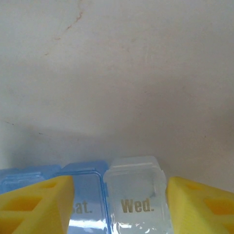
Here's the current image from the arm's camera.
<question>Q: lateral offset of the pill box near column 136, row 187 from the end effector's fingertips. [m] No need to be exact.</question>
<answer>Something like 0.01 meters right.</answer>
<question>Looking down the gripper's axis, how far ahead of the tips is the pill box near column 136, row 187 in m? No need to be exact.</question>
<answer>Looks like 0.01 meters.</answer>
